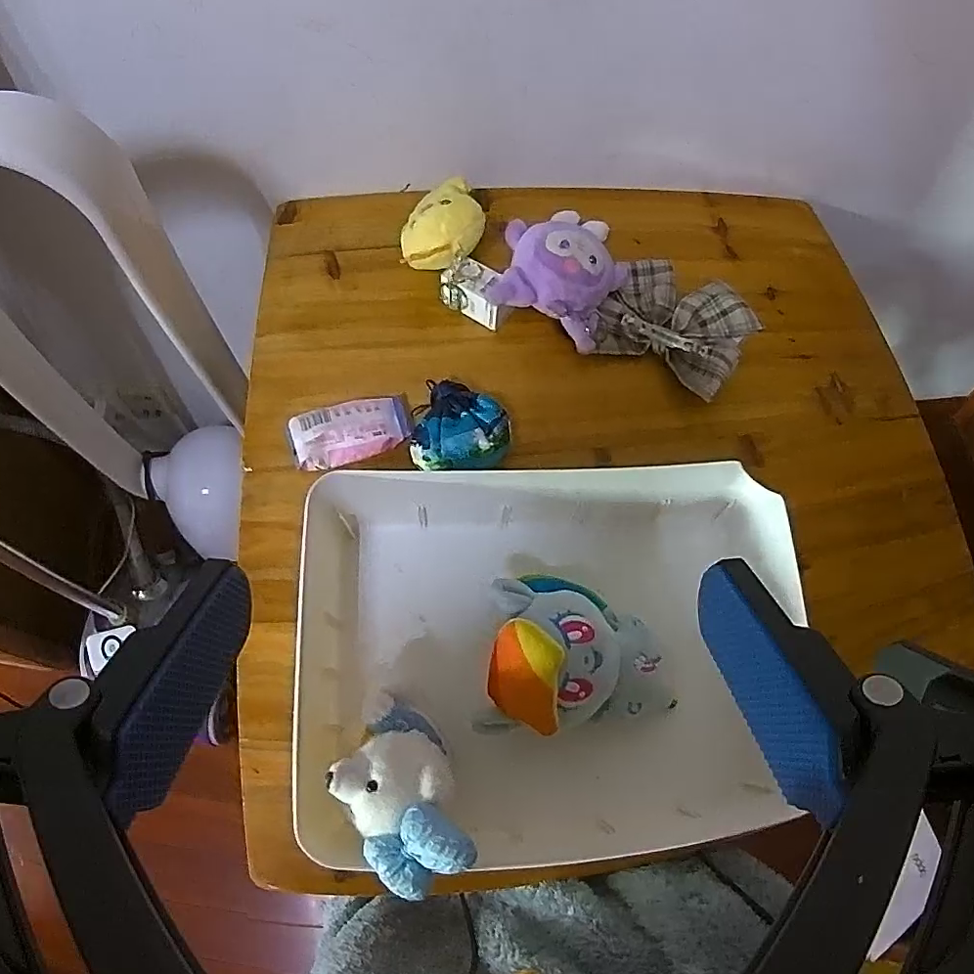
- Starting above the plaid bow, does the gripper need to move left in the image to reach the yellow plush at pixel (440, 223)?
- yes
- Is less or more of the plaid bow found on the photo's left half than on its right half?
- less
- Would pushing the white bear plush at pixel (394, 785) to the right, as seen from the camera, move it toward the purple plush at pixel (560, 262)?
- yes
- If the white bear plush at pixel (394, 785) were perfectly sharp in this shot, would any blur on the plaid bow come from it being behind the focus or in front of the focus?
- behind the focus
